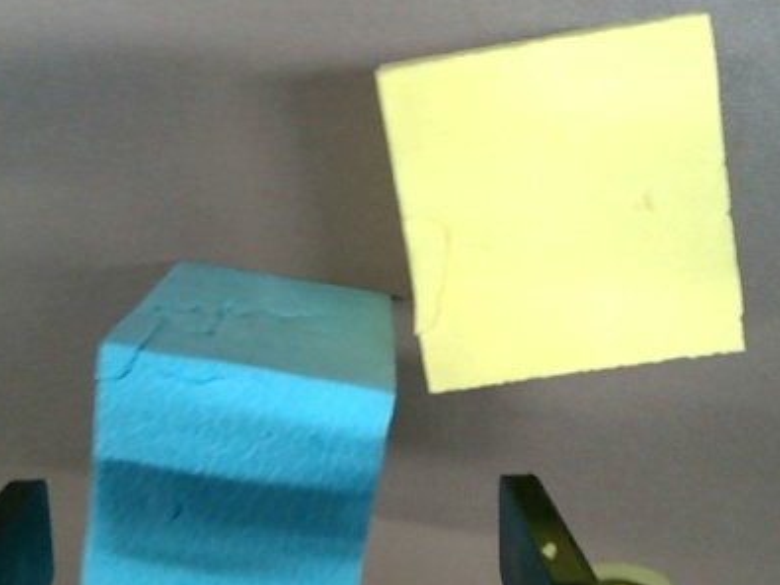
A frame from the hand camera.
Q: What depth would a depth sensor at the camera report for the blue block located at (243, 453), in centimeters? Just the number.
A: 15.2
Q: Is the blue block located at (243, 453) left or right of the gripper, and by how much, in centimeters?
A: left by 0.6
